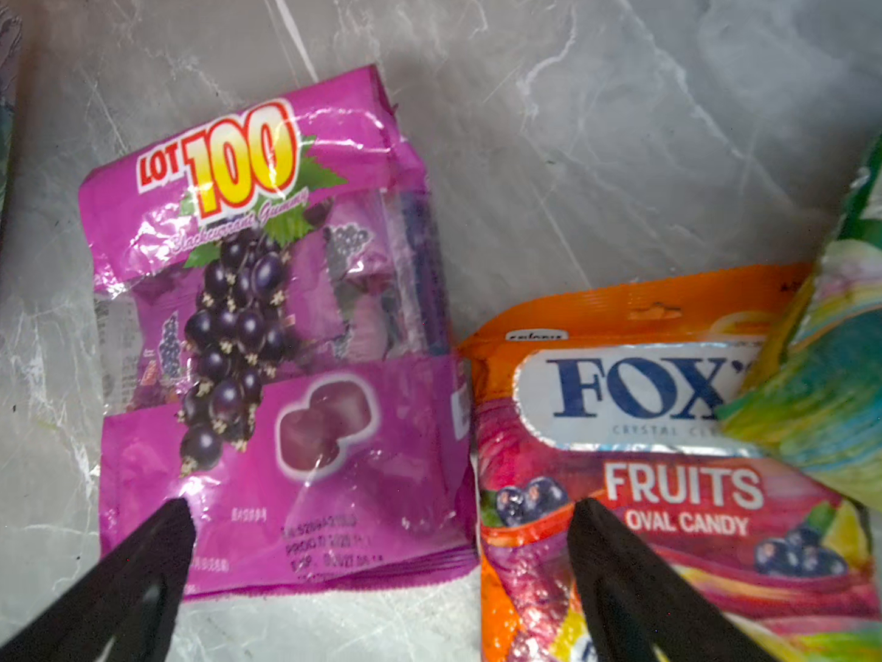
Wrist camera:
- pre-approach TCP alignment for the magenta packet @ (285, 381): left by 3.2 centimetres / up by 0.2 centimetres
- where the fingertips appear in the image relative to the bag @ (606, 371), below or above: below
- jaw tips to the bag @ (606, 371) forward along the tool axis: 5.6 centimetres
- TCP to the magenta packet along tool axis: 4.5 centimetres
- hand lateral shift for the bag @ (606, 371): right by 7.9 centimetres
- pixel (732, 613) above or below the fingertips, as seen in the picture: below
